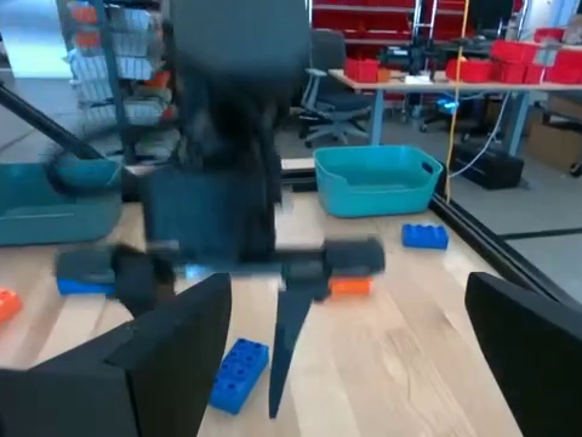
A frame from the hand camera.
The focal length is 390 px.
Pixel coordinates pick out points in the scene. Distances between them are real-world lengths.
The spot at pixel [337, 306] and the spot at pixel [554, 182] sit about 331.5 cm from each other.
The straight-line distance between the spot at pixel [300, 46] and the spot at pixel [414, 163] is 56.9 cm.
Measured in 3D, the distance from the spot at pixel [279, 274] to the spot at pixel [361, 77] is 247.1 cm.
The spot at pixel [337, 306] appears at a camera distance of 43.6 cm.
